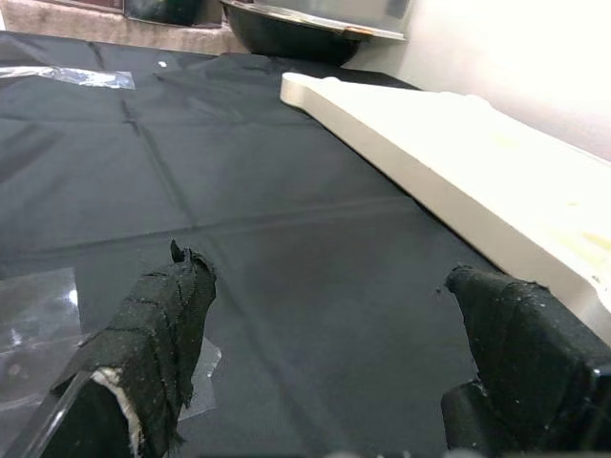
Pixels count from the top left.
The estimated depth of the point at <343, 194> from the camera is 14.1 inches.
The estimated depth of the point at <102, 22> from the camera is 34.5 inches.
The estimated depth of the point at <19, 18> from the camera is 31.7 inches.
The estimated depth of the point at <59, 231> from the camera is 9.1 inches.
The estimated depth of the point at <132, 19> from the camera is 35.5 inches.
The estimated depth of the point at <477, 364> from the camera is 3.5 inches.
